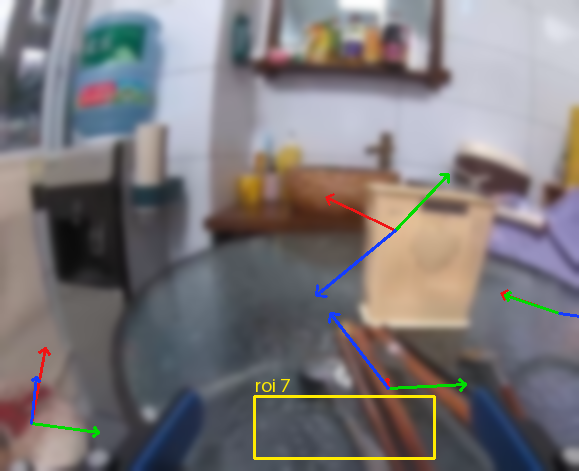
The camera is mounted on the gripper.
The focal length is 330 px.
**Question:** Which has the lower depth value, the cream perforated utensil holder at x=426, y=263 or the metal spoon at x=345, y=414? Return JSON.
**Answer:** {"result": "metal spoon"}

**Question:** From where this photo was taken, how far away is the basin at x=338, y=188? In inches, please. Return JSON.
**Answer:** {"result_in": 36.4}

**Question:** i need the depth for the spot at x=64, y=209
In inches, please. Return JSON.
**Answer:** {"result_in": 32.7}

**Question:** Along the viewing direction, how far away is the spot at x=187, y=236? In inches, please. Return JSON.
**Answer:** {"result_in": 42.7}

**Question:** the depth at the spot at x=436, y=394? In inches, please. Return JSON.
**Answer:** {"result_in": 9.2}

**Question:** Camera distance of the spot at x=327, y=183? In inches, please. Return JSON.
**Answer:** {"result_in": 36.6}

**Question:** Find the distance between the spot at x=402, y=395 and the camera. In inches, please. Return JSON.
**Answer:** {"result_in": 9.4}

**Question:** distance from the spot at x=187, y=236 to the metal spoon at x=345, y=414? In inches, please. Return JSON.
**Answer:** {"result_in": 37.5}

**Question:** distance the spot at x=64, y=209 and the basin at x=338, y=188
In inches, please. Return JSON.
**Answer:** {"result_in": 32.1}

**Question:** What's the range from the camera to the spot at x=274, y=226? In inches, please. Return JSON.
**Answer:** {"result_in": 37.5}

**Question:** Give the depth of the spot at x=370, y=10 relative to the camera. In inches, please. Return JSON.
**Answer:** {"result_in": 44.7}

